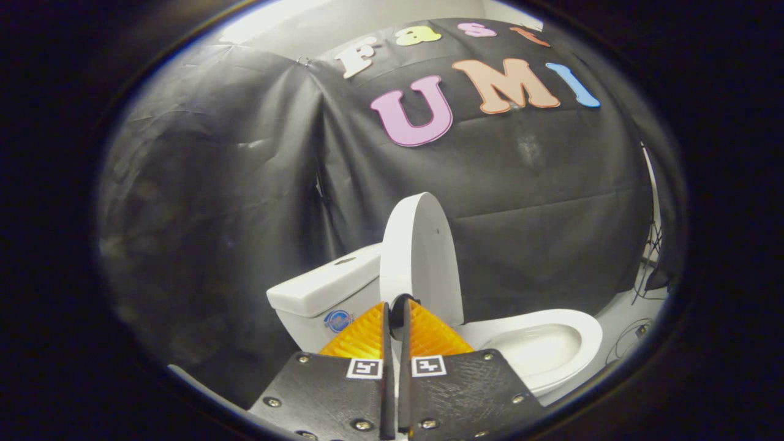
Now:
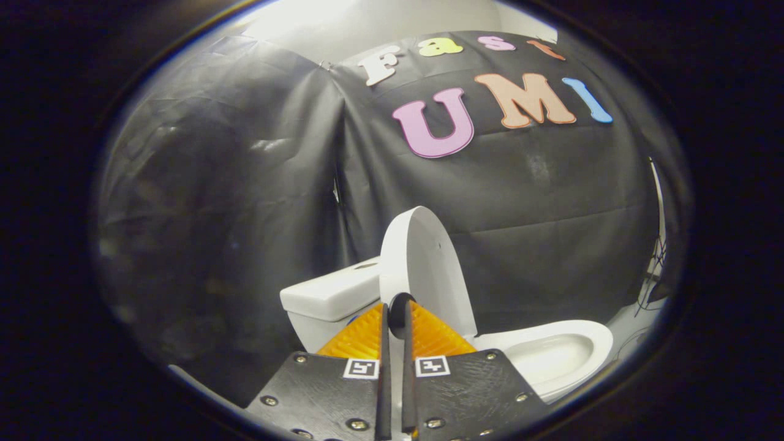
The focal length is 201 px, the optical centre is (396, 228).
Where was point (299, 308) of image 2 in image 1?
[284, 306]
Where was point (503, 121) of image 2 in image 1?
[483, 107]
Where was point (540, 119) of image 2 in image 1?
[521, 103]
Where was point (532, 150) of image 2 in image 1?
[514, 134]
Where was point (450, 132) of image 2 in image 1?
[429, 120]
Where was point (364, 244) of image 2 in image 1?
[350, 236]
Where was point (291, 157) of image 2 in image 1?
[272, 157]
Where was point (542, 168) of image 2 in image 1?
[525, 152]
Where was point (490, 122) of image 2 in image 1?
[469, 108]
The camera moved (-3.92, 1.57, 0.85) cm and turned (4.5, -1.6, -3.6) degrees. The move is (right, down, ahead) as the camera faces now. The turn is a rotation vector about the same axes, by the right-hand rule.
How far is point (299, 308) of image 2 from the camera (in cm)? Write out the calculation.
Match in image 1: (284, 306)
Lens distortion: too large to triangulate
Estimated depth ≈ 23.0 cm
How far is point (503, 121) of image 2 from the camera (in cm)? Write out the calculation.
Match in image 1: (483, 107)
Lens distortion: too large to triangulate
Estimated depth ≈ 57.0 cm
